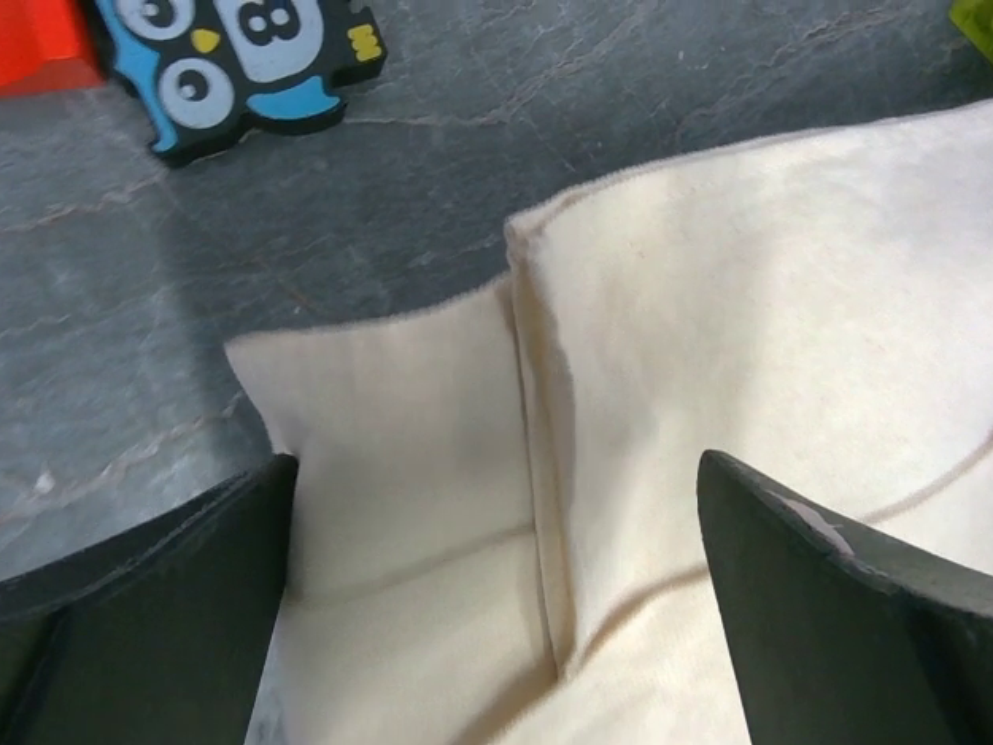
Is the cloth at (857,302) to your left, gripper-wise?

no

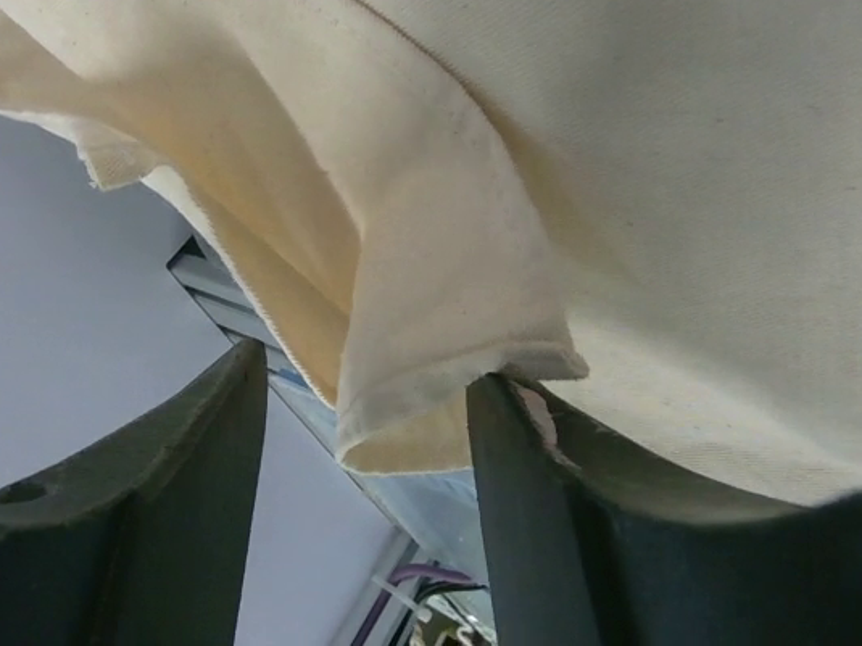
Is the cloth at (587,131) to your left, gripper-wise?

no

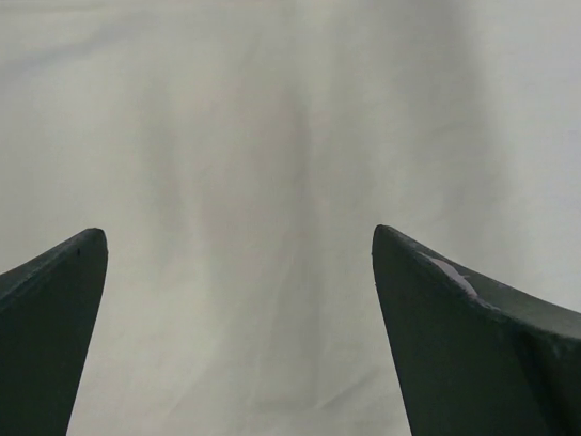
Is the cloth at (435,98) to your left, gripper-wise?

no

